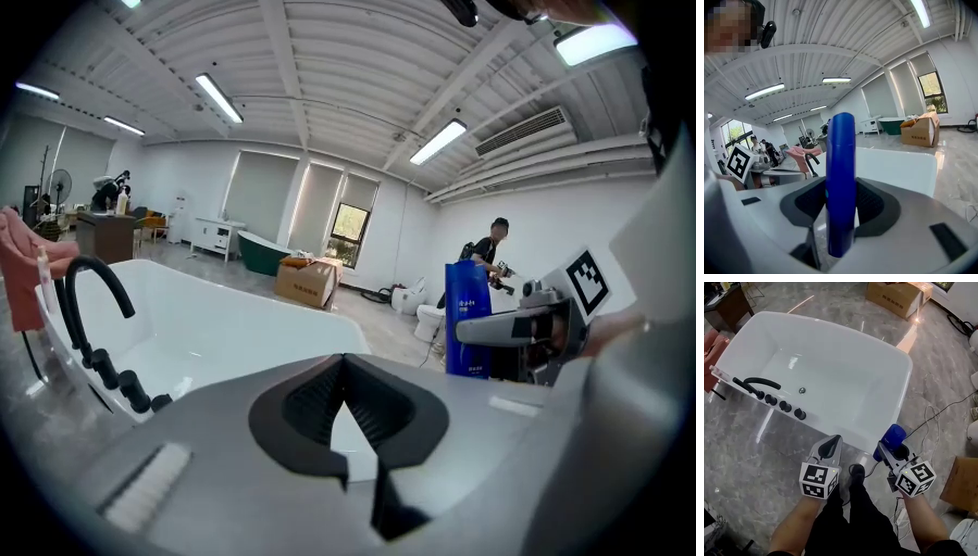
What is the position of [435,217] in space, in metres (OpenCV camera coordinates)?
(2.268, -1.451, 3.653)

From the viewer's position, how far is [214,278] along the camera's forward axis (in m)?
2.108

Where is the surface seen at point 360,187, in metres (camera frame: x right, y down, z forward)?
(0.377, -2.088, 3.571)

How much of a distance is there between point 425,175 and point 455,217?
114.6cm

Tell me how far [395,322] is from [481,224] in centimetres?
234.5

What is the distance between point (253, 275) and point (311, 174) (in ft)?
8.451

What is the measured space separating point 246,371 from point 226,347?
0.582 ft

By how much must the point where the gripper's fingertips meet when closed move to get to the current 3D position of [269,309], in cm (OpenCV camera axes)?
(-40.9, 12.4, 71.0)

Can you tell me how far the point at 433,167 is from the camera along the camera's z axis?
8.758 feet

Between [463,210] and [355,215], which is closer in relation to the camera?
[463,210]

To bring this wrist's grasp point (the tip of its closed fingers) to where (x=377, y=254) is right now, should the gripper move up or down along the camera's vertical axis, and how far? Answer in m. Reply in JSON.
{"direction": "up", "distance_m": 0.551}

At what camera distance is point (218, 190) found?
3062mm

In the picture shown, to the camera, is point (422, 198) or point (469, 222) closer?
point (469, 222)

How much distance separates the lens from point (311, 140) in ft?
9.355

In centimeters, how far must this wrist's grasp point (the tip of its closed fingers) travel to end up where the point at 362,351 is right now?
59.0

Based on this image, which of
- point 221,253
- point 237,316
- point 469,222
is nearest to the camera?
point 237,316

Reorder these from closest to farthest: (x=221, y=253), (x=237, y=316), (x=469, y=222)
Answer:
(x=237, y=316), (x=469, y=222), (x=221, y=253)

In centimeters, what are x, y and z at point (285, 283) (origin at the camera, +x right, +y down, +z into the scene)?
(-83.5, 10.2, 224.2)

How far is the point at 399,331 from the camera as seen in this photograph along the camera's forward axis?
2278 mm

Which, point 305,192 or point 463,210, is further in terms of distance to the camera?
point 305,192

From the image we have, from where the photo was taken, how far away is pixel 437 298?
121.81 inches

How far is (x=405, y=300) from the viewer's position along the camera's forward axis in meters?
3.066

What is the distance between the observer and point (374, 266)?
150.65 inches

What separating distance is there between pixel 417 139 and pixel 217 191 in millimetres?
4317

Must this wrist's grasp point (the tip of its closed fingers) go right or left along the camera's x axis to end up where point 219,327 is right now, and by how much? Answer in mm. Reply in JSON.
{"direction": "left", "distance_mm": 691}

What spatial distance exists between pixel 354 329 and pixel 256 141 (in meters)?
4.572

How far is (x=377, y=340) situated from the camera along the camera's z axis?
186.9 cm
